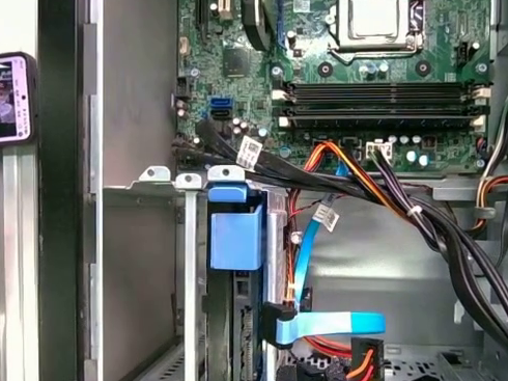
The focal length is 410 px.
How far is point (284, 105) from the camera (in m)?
0.314
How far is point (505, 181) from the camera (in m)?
0.284
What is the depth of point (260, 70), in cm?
32.5
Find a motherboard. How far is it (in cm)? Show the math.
Location: (365, 59)
Opposite edges: (179, 68), (489, 71)
Apparent size = sqrt((489 - 179)**2 + (71 - 68)**2) = 310 px
Actual size ~ 24.0 cm
Distance from the camera = focal length * actual size / apparent size = 410 * 24.0 / 310 = 31.7 cm
